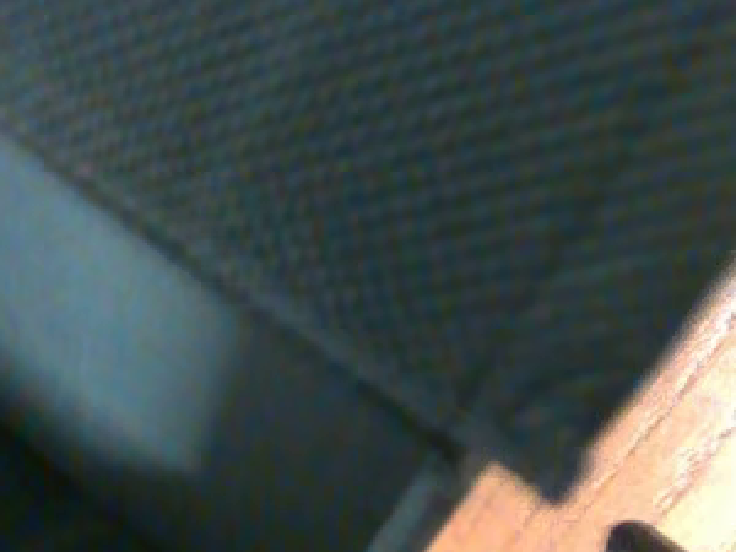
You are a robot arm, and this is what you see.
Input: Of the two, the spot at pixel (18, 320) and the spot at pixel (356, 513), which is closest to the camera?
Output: spot at pixel (356, 513)
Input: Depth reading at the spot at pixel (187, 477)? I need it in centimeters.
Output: 19.2
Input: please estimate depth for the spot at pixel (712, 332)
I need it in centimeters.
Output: 11.1
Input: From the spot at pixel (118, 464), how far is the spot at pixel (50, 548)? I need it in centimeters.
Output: 3.1
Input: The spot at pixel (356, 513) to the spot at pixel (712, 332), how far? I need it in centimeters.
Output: 8.6
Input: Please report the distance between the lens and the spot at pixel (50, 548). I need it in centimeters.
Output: 20.9
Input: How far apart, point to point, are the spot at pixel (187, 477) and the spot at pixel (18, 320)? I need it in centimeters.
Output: 5.9
